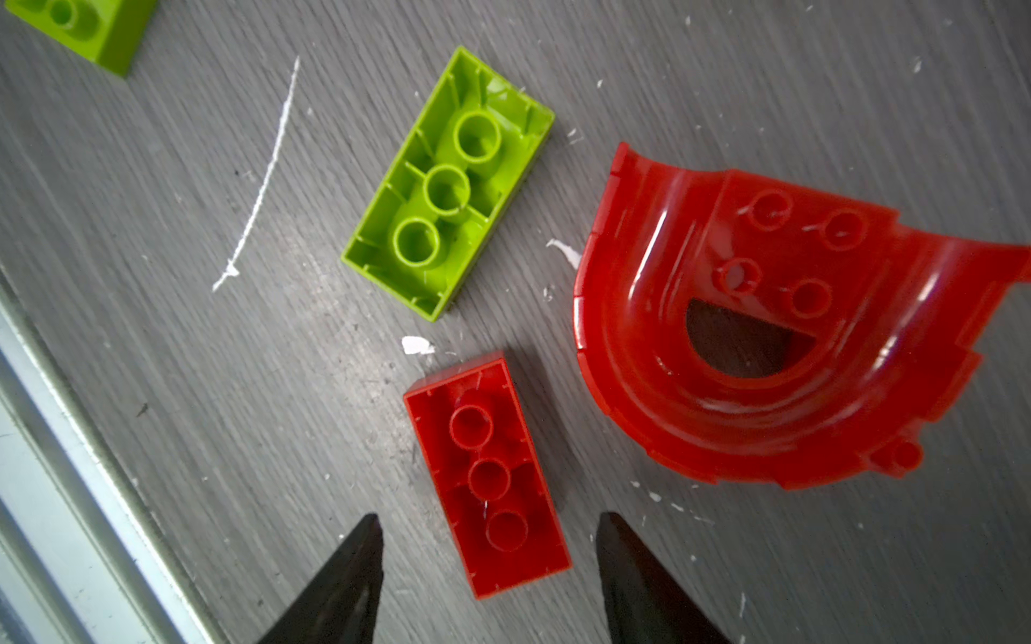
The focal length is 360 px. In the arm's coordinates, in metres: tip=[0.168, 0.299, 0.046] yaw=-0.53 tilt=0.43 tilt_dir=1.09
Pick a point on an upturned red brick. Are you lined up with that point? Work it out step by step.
Upturned red brick: at (491, 485)
Going straight down, the gripper lands at: (502, 505)
Error right in the picture ≈ -0.003 m
Error up in the picture ≈ 0.005 m
Picture right, in the arm's axes = (cos(yaw), sin(yaw)) = (cos(-0.53), sin(-0.53)) = (0.863, -0.506)
Picture up, in the arm's axes = (-sin(yaw), cos(yaw)) = (0.506, 0.863)
Move = error right × picture right + error up × picture up = -0.003 × (0.863, -0.506) + 0.005 × (0.506, 0.863) = (0.000, 0.006) m
Target = tip + move = (0.168, 0.299) + (0.000, 0.006) = (0.168, 0.305) m
Length of the move = √(0.000² + 0.006²) = 0.006 m
Lined up (within 0.02 m)? 0.006 < 0.02, so yes
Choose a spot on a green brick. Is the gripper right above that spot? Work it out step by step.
Green brick: at (445, 183)
Going straight down, the gripper lands at: (502, 505)
Error right in the picture ≈ -0.018 m
Error up in the picture ≈ 0.088 m
Picture right, in the arm's axes = (cos(yaw), sin(yaw)) = (cos(-0.53), sin(-0.53)) = (0.863, -0.506)
Picture up, in the arm's axes = (-sin(yaw), cos(yaw)) = (0.506, 0.863)
Move = error right × picture right + error up × picture up = -0.018 × (0.863, -0.506) + 0.088 × (0.506, 0.863) = (0.029, 0.085) m
Target = tip + move = (0.168, 0.299) + (0.029, 0.085) = (0.197, 0.384) m
Length of the move = √(0.029² + 0.085²) = 0.090 m
Lined up (within 0.02 m)? 0.090 ≥ 0.02, so no
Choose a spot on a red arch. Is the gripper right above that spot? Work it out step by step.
Red arch: at (753, 334)
Going straight down, the gripper lands at: (502, 505)
Error right in the picture ≈ 0.085 m
Error up in the picture ≈ 0.047 m
Picture right, in the arm's axes = (cos(yaw), sin(yaw)) = (cos(-0.53), sin(-0.53)) = (0.863, -0.506)
Picture up, in the arm's axes = (-sin(yaw), cos(yaw)) = (0.506, 0.863)
Move = error right × picture right + error up × picture up = 0.085 × (0.863, -0.506) + 0.047 × (0.506, 0.863) = (0.097, -0.002) m
Target = tip + move = (0.168, 0.299) + (0.097, -0.002) = (0.265, 0.297) m
Length of the move = √(0.097² + (-0.002)²) = 0.097 m
Lined up (within 0.02 m)? 0.097 ≥ 0.02, so no
